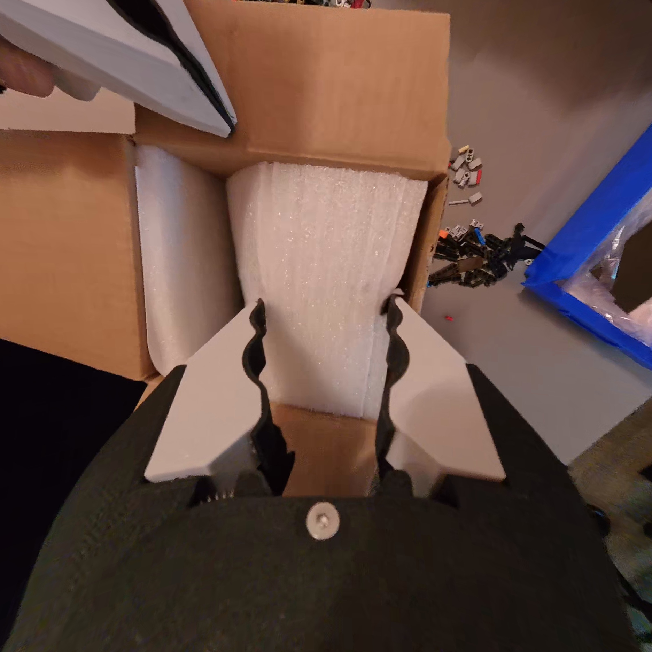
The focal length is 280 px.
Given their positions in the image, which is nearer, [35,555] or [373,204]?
[373,204]

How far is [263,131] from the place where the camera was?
0.394 ft

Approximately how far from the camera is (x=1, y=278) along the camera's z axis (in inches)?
6.67

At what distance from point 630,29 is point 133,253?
21.06 inches

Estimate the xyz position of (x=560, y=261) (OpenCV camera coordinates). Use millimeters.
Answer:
(259, -71, 308)

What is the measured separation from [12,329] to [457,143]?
0.463m

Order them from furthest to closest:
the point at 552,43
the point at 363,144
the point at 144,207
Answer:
the point at 552,43
the point at 144,207
the point at 363,144

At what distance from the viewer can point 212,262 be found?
178 mm

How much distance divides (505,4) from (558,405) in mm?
509

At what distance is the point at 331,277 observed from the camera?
0.136m

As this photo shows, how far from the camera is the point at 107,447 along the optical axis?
6.5cm

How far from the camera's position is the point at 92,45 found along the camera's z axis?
0.083 m

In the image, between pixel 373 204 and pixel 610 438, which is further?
pixel 610 438

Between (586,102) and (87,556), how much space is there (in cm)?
52.9

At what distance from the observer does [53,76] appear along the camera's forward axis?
0.107m

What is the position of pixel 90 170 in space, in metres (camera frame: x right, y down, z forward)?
(-0.115, -0.076, 0.138)

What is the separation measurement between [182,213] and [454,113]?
360 mm

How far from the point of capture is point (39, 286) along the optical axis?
16.5 cm

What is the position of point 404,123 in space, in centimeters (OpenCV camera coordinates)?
(3.1, -8.0, 11.1)

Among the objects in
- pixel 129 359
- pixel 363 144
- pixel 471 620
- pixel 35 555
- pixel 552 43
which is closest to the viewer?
pixel 471 620

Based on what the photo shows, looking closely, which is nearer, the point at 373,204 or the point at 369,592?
the point at 369,592

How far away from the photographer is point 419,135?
0.111 metres

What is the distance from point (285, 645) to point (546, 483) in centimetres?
5.7
